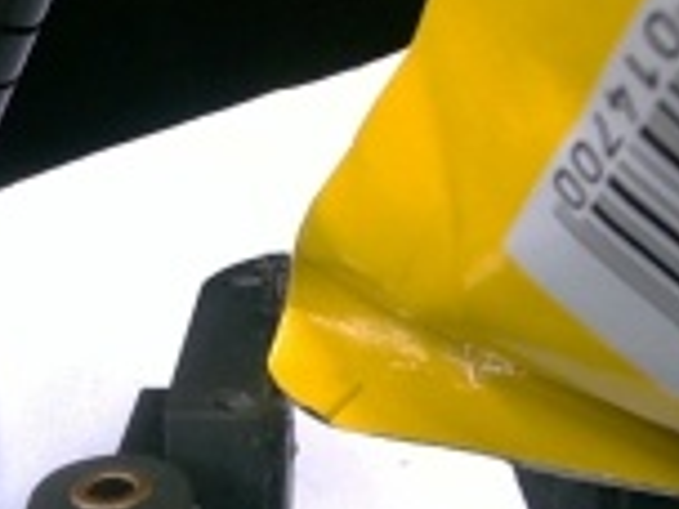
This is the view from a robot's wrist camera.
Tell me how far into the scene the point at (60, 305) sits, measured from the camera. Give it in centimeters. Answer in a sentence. Along the camera's viewing axis, the point at (60, 305) is 32.6 centimeters out.
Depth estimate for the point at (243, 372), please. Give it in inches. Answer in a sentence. Relative to the camera, the point at (243, 372) sits at a depth of 3.3 inches.
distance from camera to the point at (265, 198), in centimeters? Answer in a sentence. The estimated depth of the point at (265, 198) from the camera is 35.1 centimeters.
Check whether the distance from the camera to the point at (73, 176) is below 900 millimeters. Yep.
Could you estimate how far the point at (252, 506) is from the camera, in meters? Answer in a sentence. The point at (252, 506) sits 0.079 meters from the camera.
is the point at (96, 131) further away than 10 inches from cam Yep.
